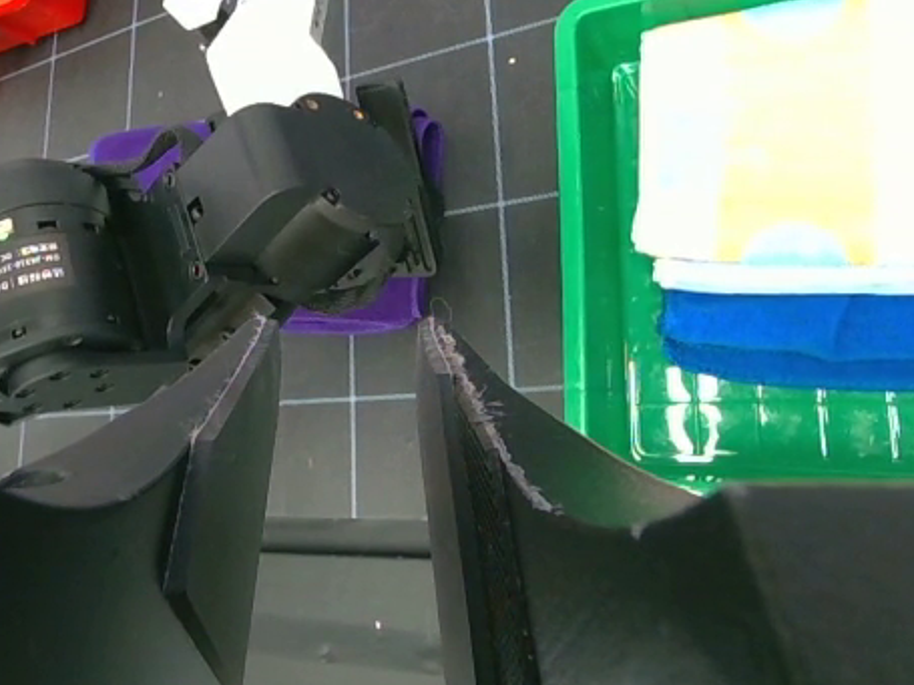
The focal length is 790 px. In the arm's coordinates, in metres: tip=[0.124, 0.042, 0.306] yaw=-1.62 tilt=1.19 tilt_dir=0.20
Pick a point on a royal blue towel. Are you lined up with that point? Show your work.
Royal blue towel: pixel (910, 344)
Where the gripper would land if lowered vertically: (663, 403)
Gap right in the picture ≈ 0.107 m
Gap up in the picture ≈ 0.021 m
Picture right, in the arm's axes = (cos(yaw), sin(yaw)) = (cos(-1.62), sin(-1.62)) = (-0.049, -0.999)
Picture up, in the arm's axes = (-sin(yaw), cos(yaw)) = (0.999, -0.049)
Move = gap right × picture right + gap up × picture up = 0.107 × (-0.049, -0.999) + 0.021 × (0.999, -0.049) = (0.016, -0.108) m
Target = tip + move = (0.124, 0.042) + (0.016, -0.108) = (0.140, -0.066) m
Distance to move = √(0.016² + (-0.108)²) = 0.109 m
Lined up (within 0.02 m)? 0.109 ≥ 0.02, so no
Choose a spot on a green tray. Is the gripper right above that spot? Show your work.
Green tray: pixel (702, 430)
Where the gripper would land if lowered vertically: (663, 403)
Gap right in the picture ≈ 0.018 m
Gap up in the picture ≈ -0.013 m
Picture right, in the arm's axes = (cos(yaw), sin(yaw)) = (cos(-1.62), sin(-1.62)) = (-0.049, -0.999)
Picture up, in the arm's axes = (-sin(yaw), cos(yaw)) = (0.999, -0.049)
Move = gap right × picture right + gap up × picture up = 0.018 × (-0.049, -0.999) + (-0.013) × (0.999, -0.049) = (-0.014, -0.017) m
Target = tip + move = (0.124, 0.042) + (-0.014, -0.017) = (0.110, 0.025) m
Distance to move = √((-0.014)² + (-0.017)²) = 0.022 m
Lined up (within 0.02 m)? 0.022 ≥ 0.02, so no
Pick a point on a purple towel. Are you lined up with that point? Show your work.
Purple towel: pixel (402, 300)
Where the gripper would land if lowered vertically: (663, 403)
Gap right in the picture ≈ -0.135 m
Gap up in the picture ≈ 0.060 m
Picture right, in the arm's axes = (cos(yaw), sin(yaw)) = (cos(-1.62), sin(-1.62)) = (-0.049, -0.999)
Picture up, in the arm's axes = (-sin(yaw), cos(yaw)) = (0.999, -0.049)
Move = gap right × picture right + gap up × picture up = -0.135 × (-0.049, -0.999) + 0.060 × (0.999, -0.049) = (0.067, 0.132) m
Target = tip + move = (0.124, 0.042) + (0.067, 0.132) = (0.191, 0.174) m
Distance to move = √(0.067² + 0.132²) = 0.148 m
Lined up (within 0.02 m)? 0.148 ≥ 0.02, so no
